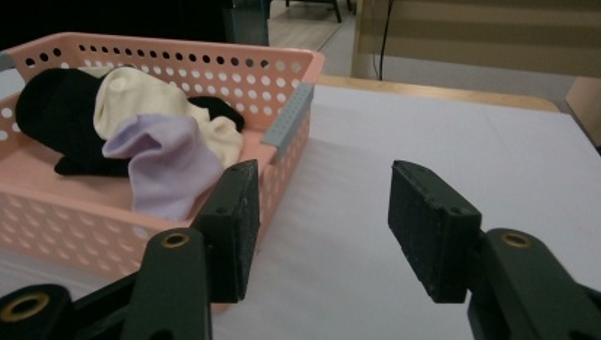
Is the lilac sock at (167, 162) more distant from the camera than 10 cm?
yes
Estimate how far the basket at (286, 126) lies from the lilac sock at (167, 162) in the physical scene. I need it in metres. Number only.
0.095
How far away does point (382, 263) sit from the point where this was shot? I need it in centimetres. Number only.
20.5
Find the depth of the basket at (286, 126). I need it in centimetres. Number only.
18.1
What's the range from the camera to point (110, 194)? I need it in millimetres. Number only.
257
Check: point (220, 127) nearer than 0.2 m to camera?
no
